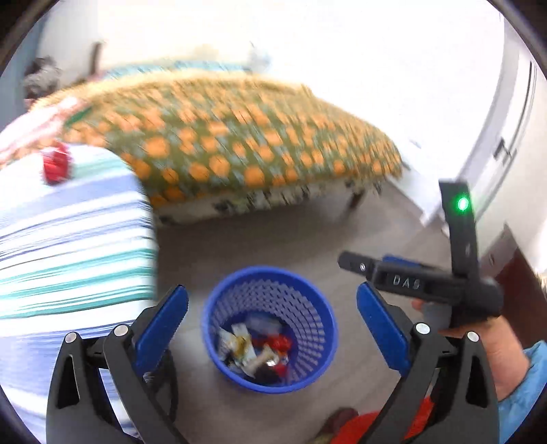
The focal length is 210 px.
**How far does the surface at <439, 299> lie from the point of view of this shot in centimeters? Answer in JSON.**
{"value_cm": 11.0}

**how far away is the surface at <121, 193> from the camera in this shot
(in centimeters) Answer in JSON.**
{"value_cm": 19.4}

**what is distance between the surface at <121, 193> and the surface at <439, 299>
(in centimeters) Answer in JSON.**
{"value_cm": 32.0}

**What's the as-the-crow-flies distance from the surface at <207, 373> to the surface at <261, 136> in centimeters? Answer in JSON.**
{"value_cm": 64.9}

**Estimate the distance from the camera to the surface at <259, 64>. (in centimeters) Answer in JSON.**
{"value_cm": 201.0}

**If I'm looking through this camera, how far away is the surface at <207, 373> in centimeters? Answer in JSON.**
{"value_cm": 44.4}

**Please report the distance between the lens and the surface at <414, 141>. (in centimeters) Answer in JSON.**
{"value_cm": 128.5}

